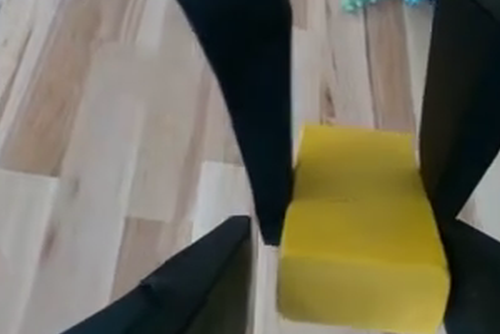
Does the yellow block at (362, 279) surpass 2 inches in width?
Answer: No.
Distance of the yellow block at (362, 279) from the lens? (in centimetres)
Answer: 9.5 centimetres.
